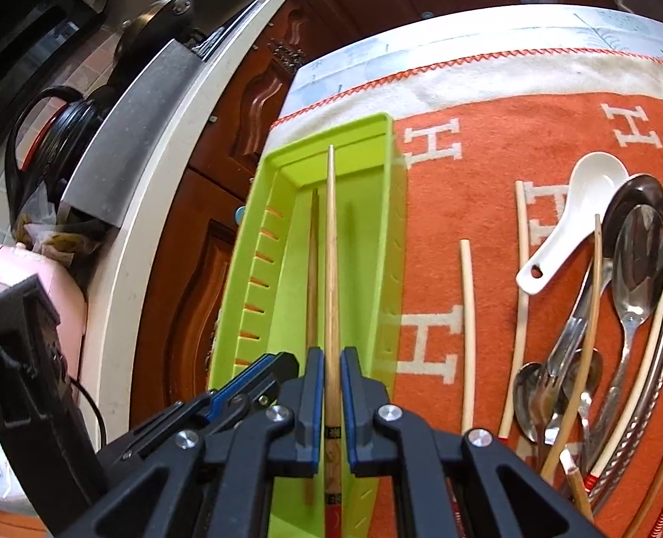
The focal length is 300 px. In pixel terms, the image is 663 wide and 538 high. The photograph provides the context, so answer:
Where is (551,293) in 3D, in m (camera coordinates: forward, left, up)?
(0.127, -0.119, -0.012)

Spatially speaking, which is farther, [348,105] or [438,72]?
[348,105]

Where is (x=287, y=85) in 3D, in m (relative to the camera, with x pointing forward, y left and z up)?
(0.541, 0.095, 0.397)

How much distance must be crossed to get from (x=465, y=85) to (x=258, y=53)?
0.462 m

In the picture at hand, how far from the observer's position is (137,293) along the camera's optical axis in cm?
25.4

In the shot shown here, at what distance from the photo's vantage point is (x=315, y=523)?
0.145m

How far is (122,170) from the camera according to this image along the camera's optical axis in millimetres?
290

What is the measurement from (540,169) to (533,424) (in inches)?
6.03

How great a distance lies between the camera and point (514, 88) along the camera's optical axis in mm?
174

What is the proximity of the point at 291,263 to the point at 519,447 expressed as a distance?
8.06 inches

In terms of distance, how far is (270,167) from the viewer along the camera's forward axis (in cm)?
23.8

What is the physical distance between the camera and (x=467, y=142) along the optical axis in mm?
186

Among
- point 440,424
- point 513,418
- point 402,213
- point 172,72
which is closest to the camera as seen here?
point 513,418

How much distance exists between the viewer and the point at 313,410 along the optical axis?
0.265ft

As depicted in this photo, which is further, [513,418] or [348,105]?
[348,105]

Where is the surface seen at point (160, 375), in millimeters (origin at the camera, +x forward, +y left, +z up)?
(279, 196, -120)

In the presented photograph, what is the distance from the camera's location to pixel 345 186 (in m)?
0.232

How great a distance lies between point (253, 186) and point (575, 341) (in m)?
0.239

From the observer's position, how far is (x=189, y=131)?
0.320 metres

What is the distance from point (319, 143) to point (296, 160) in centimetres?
2.9

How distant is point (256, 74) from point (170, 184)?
1.055 ft

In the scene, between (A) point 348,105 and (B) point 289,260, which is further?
(A) point 348,105

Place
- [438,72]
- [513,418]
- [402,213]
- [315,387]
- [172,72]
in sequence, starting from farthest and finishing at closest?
[172,72]
[438,72]
[402,213]
[513,418]
[315,387]
